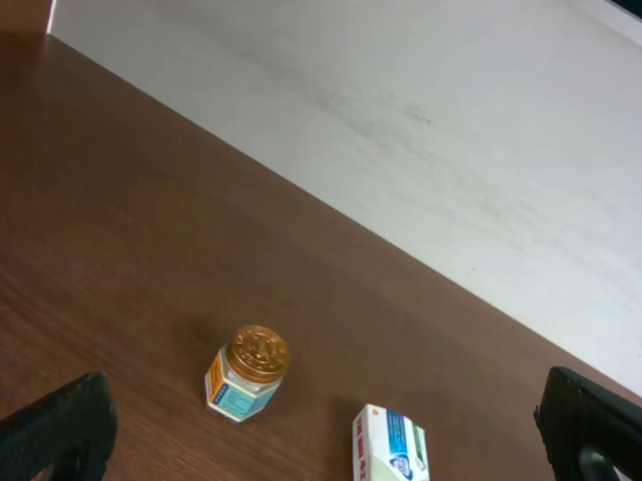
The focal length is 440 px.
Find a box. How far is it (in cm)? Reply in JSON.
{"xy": [389, 453], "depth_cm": 29.2}
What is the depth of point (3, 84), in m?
0.475
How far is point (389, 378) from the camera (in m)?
0.385
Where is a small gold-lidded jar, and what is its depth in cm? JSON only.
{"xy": [250, 364], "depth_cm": 27.2}
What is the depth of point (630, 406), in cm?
7.4
